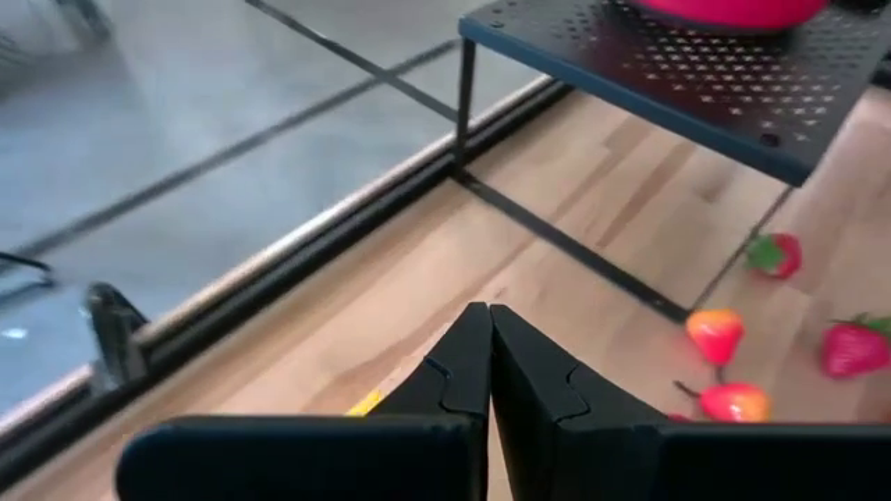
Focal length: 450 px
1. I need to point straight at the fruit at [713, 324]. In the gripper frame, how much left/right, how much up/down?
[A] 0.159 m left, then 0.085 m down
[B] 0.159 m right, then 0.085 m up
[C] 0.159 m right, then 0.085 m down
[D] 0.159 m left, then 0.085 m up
[C]
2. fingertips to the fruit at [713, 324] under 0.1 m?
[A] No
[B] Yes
[A]
